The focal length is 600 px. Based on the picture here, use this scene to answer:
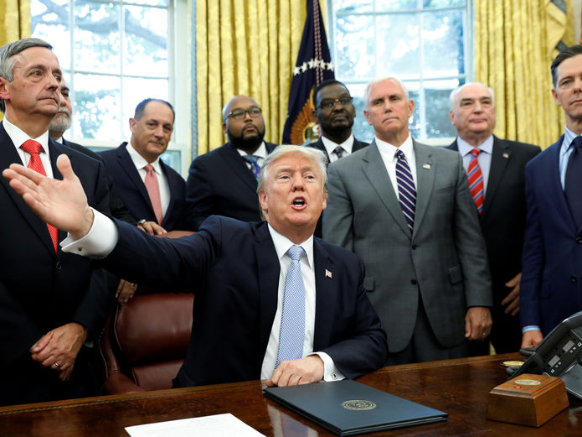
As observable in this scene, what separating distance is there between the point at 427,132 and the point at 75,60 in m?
3.36

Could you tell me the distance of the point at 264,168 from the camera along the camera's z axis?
2.23m

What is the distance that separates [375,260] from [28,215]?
4.77ft

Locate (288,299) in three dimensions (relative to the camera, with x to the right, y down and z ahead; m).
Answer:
(-0.01, 0.26, 1.98)

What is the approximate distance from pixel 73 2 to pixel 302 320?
4.41 m

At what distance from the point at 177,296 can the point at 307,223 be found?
0.73 meters

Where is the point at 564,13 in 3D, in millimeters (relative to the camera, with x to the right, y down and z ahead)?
(2523, -1890, 5592)

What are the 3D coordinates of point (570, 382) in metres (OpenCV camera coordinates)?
(0.72, 0.42, 1.56)

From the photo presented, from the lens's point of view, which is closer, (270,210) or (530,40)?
(270,210)

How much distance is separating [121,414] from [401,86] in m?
2.25

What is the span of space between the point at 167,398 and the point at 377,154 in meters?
1.74

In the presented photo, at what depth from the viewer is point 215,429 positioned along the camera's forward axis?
124cm

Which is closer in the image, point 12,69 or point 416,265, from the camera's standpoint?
point 12,69

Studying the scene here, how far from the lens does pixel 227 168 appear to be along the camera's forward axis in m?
3.71

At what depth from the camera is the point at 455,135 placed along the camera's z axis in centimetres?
594

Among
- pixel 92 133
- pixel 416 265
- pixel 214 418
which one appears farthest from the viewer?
pixel 92 133

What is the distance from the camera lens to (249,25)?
5.39m

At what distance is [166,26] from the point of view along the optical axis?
5.65 m

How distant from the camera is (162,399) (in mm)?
1489

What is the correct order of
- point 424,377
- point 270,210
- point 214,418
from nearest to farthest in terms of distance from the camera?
point 214,418 < point 424,377 < point 270,210

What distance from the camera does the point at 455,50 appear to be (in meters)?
6.00

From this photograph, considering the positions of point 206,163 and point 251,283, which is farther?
point 206,163

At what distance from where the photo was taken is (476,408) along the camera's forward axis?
4.72 feet
